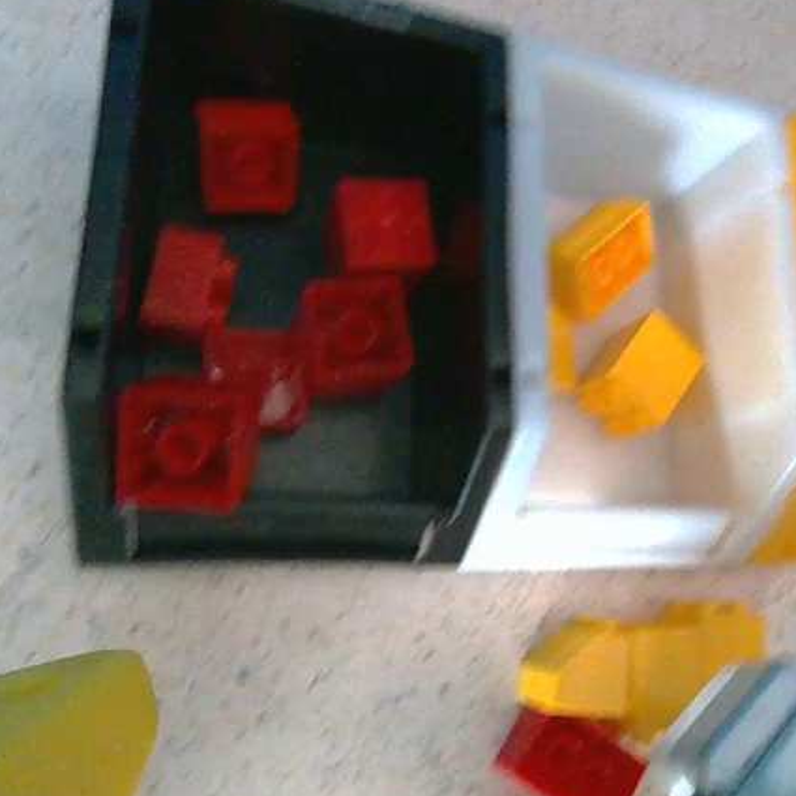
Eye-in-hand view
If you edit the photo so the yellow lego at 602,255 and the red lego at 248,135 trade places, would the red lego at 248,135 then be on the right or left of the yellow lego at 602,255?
Right
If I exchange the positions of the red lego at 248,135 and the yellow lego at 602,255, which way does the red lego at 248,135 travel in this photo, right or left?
Right
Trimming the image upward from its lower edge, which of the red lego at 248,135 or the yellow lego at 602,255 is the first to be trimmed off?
The yellow lego
